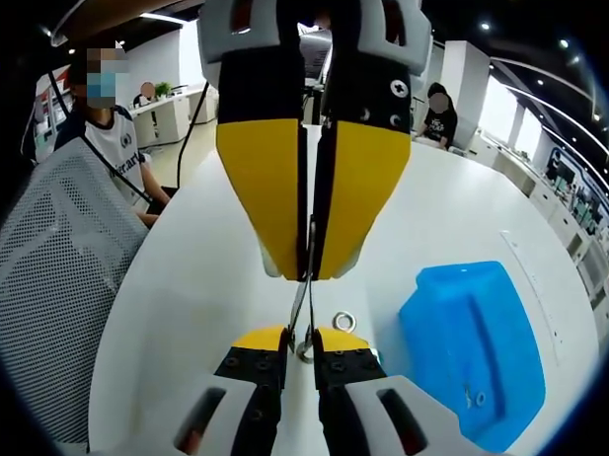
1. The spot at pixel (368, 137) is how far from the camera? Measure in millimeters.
47 millimeters
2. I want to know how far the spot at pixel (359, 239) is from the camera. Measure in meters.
0.06 meters
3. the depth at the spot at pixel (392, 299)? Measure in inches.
7 inches
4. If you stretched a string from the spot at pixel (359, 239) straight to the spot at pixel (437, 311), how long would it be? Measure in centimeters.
10 centimeters
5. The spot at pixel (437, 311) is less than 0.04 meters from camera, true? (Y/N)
N
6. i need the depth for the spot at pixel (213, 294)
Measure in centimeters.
16 centimeters
